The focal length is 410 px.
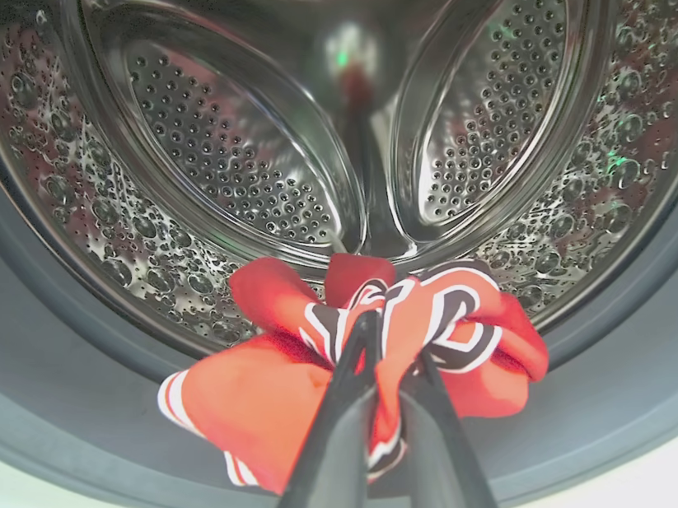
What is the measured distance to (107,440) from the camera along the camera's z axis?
156mm

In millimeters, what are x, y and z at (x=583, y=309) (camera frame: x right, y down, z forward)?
(117, 27, 183)

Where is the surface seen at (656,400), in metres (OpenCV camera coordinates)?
(0.122, 0.057, 0.143)

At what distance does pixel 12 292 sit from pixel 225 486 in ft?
0.359

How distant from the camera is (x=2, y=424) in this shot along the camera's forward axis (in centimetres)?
13.1

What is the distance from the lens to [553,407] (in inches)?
6.70

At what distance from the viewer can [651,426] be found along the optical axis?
0.473ft

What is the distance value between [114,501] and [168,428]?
31mm

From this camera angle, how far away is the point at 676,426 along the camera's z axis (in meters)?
0.142

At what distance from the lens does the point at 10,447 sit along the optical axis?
0.133 meters

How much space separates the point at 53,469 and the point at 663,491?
0.261 metres

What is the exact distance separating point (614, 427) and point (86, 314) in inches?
8.74

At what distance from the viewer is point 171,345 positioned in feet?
0.701

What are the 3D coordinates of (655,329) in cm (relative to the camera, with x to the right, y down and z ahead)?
(12.6, 3.0, 14.8)

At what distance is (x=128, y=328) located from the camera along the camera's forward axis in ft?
0.644

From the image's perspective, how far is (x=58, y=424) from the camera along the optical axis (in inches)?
5.72
